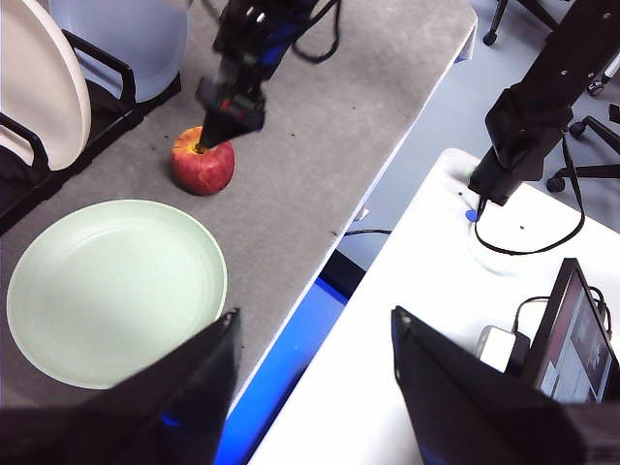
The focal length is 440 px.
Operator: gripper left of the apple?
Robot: No.
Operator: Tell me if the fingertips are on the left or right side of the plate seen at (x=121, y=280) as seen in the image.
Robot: Right.
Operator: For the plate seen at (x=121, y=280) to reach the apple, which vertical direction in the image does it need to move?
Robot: Up.
